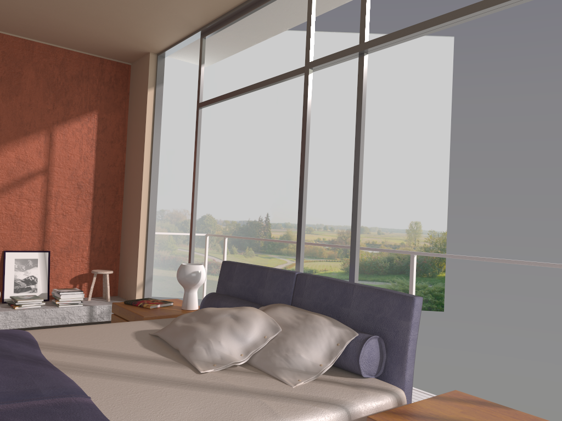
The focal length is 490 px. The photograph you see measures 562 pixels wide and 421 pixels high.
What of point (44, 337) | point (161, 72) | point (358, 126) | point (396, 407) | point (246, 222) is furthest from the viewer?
point (246, 222)

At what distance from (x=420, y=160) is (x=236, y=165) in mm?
8480

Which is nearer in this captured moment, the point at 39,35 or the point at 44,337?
the point at 44,337

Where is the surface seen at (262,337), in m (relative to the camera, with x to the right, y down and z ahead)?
(-0.09, 0.61, 2.33)

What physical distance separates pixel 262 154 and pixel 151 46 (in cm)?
1718

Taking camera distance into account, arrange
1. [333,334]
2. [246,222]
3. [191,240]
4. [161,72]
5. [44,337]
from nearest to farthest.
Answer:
1. [333,334]
2. [44,337]
3. [191,240]
4. [161,72]
5. [246,222]

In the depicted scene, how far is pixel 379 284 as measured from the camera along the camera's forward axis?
22252 millimetres

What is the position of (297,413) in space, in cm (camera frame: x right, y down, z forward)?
(6, 72, 173)

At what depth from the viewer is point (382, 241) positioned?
22.3 metres

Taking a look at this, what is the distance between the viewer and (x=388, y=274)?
22.2 meters

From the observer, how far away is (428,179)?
22.4 metres

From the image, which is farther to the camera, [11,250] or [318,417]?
[11,250]

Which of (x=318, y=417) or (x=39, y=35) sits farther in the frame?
(x=39, y=35)

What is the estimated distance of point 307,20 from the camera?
3560 mm

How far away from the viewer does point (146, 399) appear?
1.78 m

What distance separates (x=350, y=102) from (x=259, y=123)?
4.31 m

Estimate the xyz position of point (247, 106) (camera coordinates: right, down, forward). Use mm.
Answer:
(-1546, -4841, 22656)

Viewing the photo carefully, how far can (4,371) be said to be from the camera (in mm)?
1942

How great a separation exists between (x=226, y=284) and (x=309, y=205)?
62.8 feet

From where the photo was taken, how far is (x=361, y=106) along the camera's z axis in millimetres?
3138

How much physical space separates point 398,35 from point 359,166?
0.82 m

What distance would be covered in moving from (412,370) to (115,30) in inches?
175

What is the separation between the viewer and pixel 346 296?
252 cm
